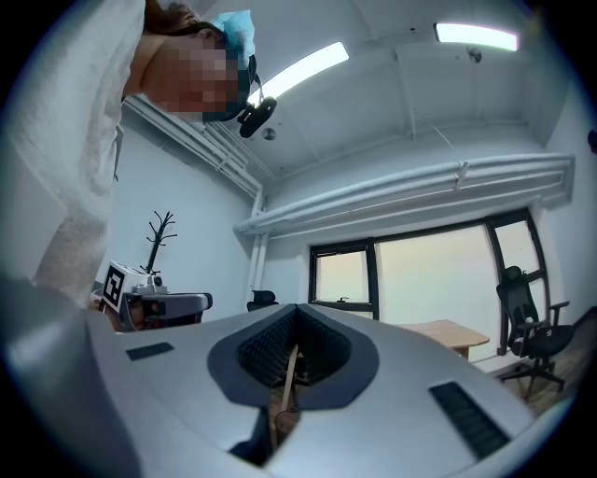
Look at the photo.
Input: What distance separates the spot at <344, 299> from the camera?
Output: Approx. 1.80 meters.
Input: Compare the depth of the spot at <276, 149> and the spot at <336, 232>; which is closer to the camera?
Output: The spot at <336, 232>.
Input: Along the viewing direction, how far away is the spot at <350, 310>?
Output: Approx. 1.66 meters.
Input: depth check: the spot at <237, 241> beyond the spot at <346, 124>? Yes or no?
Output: Yes.
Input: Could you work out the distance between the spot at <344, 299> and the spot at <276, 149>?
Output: Approx. 2.65 meters.
